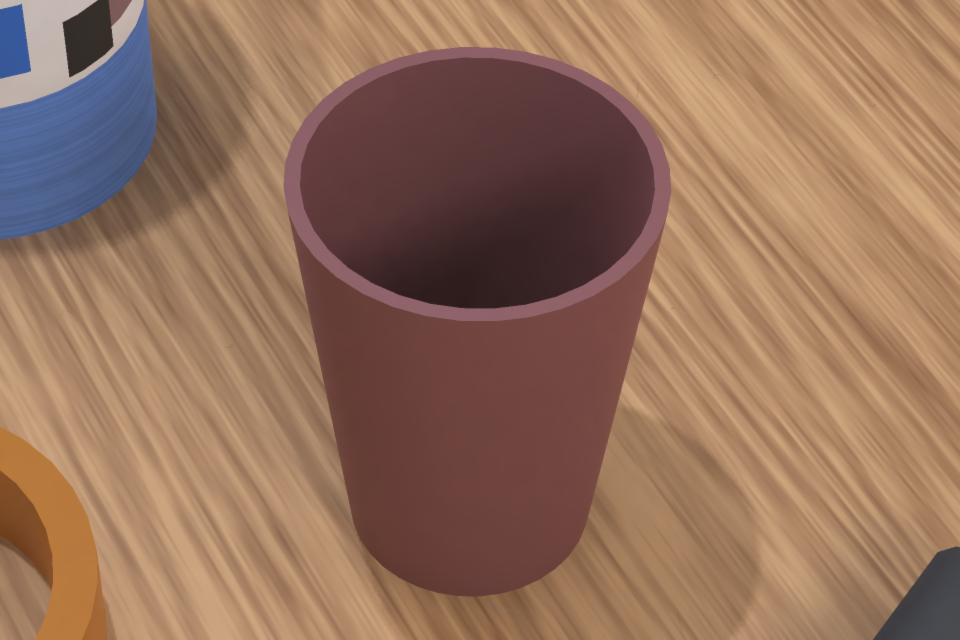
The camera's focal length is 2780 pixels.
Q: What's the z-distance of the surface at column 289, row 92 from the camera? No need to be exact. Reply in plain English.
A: About 660 mm from the camera.
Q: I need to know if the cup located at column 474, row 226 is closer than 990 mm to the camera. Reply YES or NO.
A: YES
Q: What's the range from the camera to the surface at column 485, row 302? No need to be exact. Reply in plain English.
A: Close to 570 mm.
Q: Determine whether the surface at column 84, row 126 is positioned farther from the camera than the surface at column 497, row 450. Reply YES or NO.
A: YES
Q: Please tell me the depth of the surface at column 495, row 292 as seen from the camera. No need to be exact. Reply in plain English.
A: 568 mm or so.
